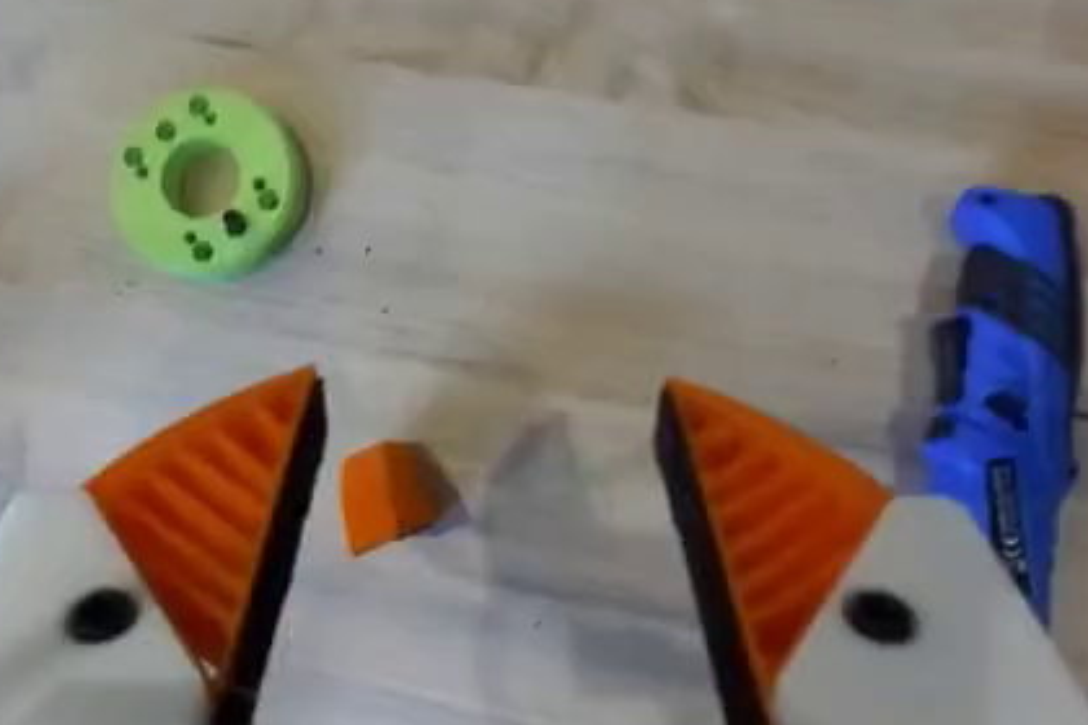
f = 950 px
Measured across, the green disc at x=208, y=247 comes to 9 cm.
